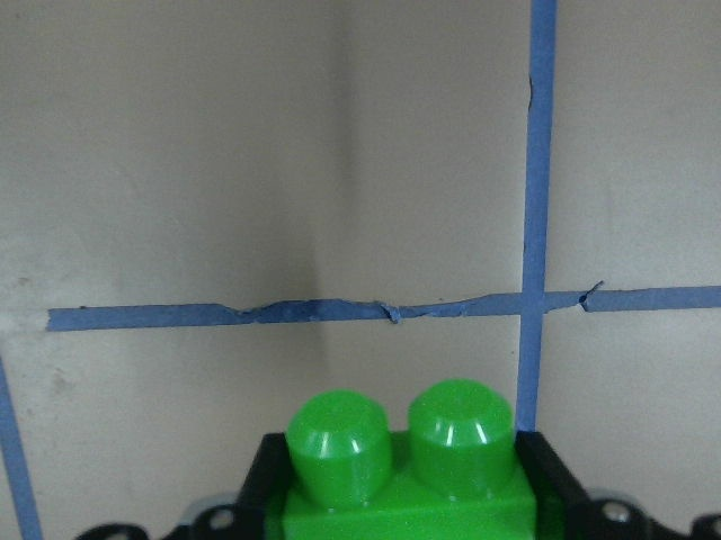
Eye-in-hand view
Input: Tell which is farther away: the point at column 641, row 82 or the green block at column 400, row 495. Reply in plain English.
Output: Between the point at column 641, row 82 and the green block at column 400, row 495, the one lying at greater depth is the point at column 641, row 82.
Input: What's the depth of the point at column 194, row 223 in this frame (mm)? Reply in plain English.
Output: From where the picture was taken, the point at column 194, row 223 is about 215 mm away.
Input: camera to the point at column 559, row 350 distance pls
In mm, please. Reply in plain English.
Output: From the lens, the point at column 559, row 350 is about 237 mm away.
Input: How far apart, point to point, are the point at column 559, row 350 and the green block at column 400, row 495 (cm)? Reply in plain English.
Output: Measured in 3D, the distance from the point at column 559, row 350 to the green block at column 400, row 495 is 13.6 cm.
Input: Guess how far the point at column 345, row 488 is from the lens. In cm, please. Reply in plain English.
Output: The point at column 345, row 488 is at a depth of 12.5 cm.
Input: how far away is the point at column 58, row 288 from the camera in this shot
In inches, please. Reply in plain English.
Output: Along the camera's viewing axis, the point at column 58, row 288 is 8.7 in out.
